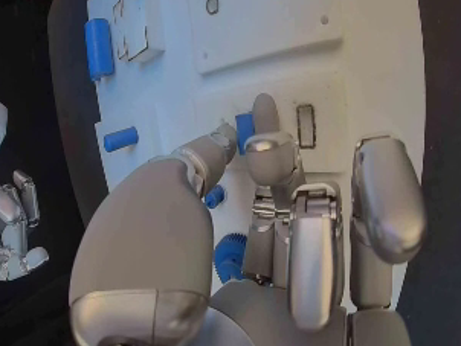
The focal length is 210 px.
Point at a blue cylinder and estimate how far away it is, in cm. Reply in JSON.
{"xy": [122, 139], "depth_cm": 21.3}
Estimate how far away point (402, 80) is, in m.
0.102
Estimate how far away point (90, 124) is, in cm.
33.9
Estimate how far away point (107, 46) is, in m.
0.231
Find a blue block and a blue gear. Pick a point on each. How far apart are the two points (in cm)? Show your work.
Blue block: at (99, 55), depth: about 22.5 cm
Blue gear: at (229, 253), depth: about 19.1 cm
Gap in the image plane: about 24.8 cm
Depth gap = 22.5 - 19.1 = 3.4 cm
Straight-line distance = sqrt(gap in the image plane^2 + depth gap^2) = sqrt(24.8^2 + 3.4^2) = 25.0 cm
